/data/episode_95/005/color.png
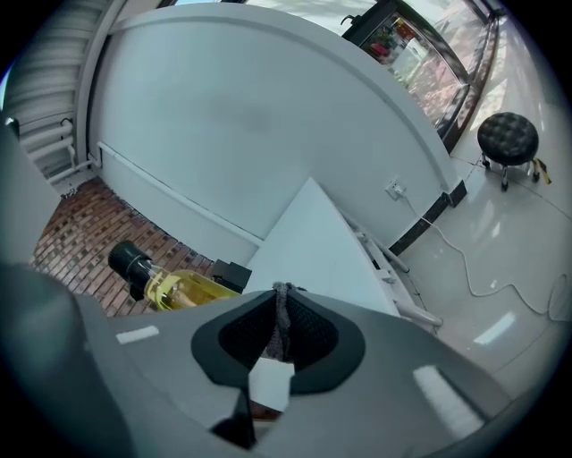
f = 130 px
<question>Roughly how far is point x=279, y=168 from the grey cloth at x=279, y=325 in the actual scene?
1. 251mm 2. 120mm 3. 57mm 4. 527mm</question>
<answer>4. 527mm</answer>
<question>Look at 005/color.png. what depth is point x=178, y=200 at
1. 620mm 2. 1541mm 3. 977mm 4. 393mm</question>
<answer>1. 620mm</answer>
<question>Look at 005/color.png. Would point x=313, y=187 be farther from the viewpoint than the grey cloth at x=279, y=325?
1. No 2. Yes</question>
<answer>2. Yes</answer>
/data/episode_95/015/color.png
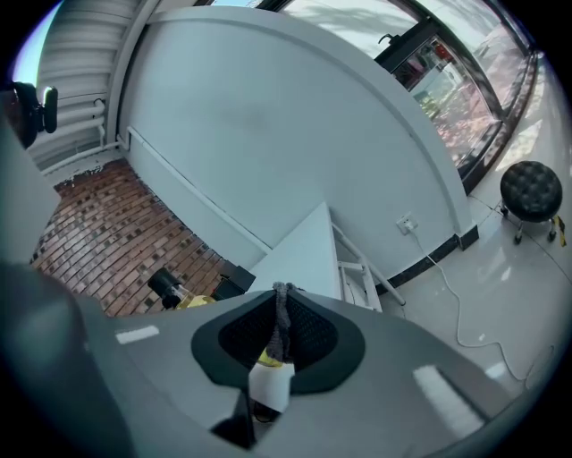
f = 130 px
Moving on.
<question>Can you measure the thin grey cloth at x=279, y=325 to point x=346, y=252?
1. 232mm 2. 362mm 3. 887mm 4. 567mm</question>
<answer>4. 567mm</answer>
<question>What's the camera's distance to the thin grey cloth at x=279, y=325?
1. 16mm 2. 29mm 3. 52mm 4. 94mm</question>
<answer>4. 94mm</answer>
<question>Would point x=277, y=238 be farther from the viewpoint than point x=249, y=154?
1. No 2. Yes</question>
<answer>2. Yes</answer>
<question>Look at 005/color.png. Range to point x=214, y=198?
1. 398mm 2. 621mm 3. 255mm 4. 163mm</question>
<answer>2. 621mm</answer>
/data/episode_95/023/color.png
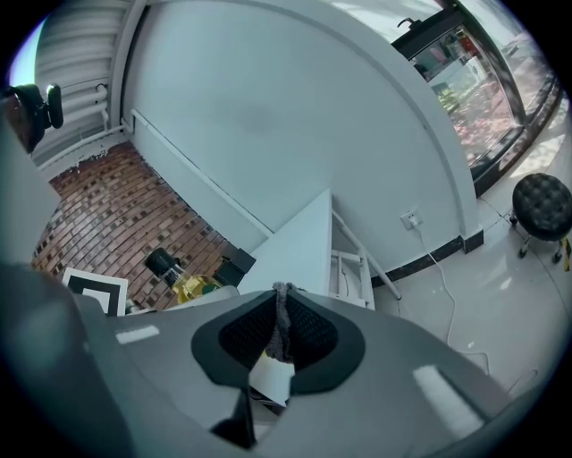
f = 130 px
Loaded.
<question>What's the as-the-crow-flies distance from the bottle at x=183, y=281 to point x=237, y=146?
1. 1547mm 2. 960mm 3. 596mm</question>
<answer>3. 596mm</answer>
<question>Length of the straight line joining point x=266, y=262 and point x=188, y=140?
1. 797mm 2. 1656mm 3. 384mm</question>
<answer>1. 797mm</answer>
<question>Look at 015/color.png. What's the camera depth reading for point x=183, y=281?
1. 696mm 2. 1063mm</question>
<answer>1. 696mm</answer>
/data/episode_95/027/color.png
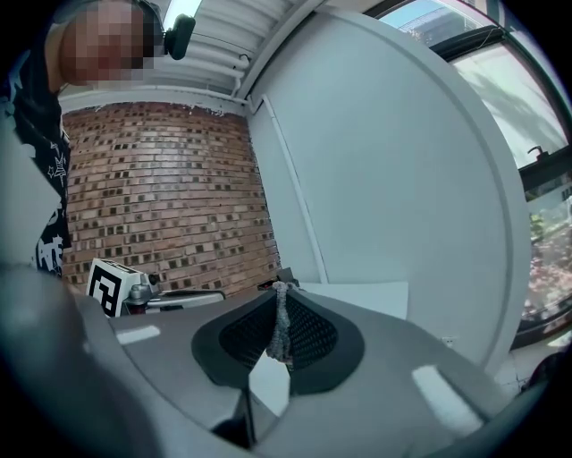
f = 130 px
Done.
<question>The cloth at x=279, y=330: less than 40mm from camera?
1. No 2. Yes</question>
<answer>1. No</answer>
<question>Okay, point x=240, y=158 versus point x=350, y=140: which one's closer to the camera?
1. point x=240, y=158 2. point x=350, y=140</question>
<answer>2. point x=350, y=140</answer>
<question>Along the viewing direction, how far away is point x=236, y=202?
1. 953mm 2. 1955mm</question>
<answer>1. 953mm</answer>
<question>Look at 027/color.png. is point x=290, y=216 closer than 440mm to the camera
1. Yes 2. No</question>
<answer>2. No</answer>
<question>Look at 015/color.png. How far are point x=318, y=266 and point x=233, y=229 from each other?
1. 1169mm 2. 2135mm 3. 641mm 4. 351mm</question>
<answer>3. 641mm</answer>
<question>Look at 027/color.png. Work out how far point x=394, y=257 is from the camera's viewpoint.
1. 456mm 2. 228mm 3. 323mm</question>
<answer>1. 456mm</answer>
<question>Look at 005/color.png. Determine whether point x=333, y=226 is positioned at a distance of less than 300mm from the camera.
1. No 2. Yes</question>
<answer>2. Yes</answer>
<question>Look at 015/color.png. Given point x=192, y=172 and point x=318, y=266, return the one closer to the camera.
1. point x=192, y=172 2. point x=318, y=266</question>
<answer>2. point x=318, y=266</answer>
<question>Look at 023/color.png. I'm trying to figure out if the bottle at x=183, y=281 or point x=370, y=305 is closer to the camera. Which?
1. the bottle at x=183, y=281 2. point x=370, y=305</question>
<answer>1. the bottle at x=183, y=281</answer>
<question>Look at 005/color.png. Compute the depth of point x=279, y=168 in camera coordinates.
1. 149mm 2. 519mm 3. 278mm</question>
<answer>2. 519mm</answer>
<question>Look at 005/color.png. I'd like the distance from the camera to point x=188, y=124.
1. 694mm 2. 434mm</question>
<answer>2. 434mm</answer>
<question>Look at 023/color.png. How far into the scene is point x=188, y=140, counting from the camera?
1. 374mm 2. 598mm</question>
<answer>2. 598mm</answer>
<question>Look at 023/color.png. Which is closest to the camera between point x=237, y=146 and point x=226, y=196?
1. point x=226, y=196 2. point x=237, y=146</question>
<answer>2. point x=237, y=146</answer>
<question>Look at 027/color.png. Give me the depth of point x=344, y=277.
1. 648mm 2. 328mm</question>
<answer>1. 648mm</answer>
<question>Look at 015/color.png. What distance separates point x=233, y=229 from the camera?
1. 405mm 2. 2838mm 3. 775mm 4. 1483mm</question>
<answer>3. 775mm</answer>
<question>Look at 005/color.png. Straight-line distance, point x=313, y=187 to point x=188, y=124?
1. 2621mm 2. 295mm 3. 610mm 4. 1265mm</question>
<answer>3. 610mm</answer>
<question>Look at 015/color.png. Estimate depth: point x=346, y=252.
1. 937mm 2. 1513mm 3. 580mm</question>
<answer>3. 580mm</answer>
